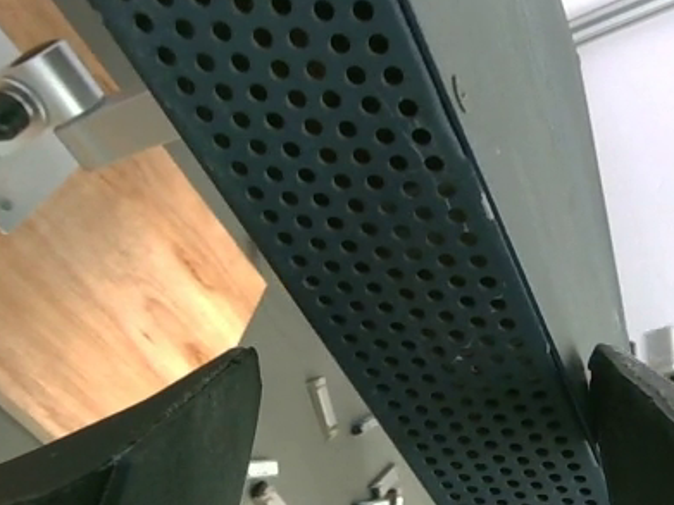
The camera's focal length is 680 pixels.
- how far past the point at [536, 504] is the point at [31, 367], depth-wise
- 22.6 centimeters
